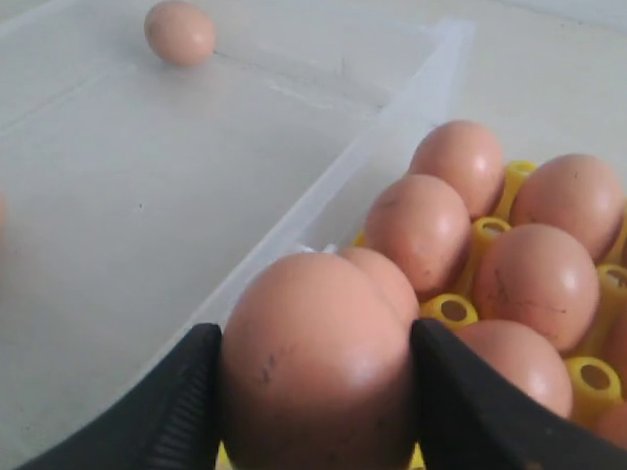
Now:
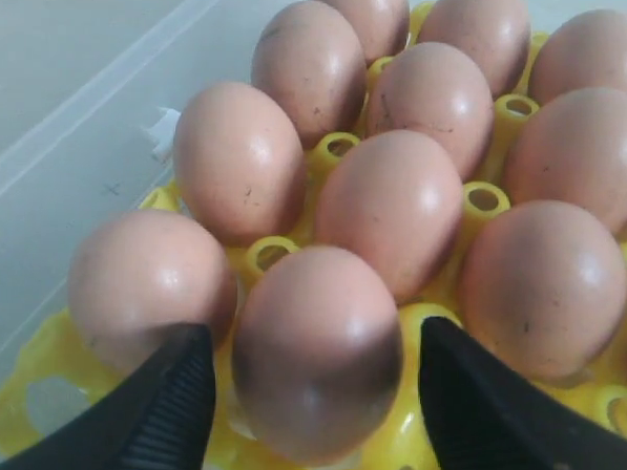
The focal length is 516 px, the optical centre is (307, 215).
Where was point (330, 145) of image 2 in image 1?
[443, 306]
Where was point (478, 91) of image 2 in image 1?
[587, 274]
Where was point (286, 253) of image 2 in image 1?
hidden
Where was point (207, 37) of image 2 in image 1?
[302, 166]
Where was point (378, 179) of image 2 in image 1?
[506, 370]
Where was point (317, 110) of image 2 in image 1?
[428, 272]
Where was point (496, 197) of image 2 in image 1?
[607, 376]
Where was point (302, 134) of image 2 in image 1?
[413, 293]
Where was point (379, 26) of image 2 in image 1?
[480, 190]
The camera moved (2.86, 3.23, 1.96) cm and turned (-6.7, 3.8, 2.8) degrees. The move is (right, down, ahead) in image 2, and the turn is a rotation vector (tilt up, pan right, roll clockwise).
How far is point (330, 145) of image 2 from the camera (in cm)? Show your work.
Match in image 1: (443, 306)
Lens distortion: small
With the camera's turn undone = (443, 306) rotated by (6.7, -3.8, -2.8) degrees = (408, 238)
Disparity in y = 238 - 145 = 93 px
Pixels from centre = 238 - 215 = 23 px
Depth = (focal length * move down - pixels from centre * move ahead) / disparity = (516 * 3.23 - 23 * 1.96) / 93 = (1666.68 - 45.08) / 93 = 1621.6 / 93 = 17.4 cm
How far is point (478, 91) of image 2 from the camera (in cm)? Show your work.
Match in image 1: (587, 274)
Lens distortion: small
With the camera's turn undone = (587, 274) rotated by (6.7, -3.8, -2.8) degrees = (544, 200)
Disparity in y = 200 - 91 = 109 px
Pixels from centre = 200 - 215 = -15 px
Depth = (focal length * move down - pixels from centre * move ahead) / disparity = (516 * 3.23 - (-15) * 1.96) / 109 = (1666.68 - (-29.4)) / 109 = 1696.08 / 109 = 15.6 cm
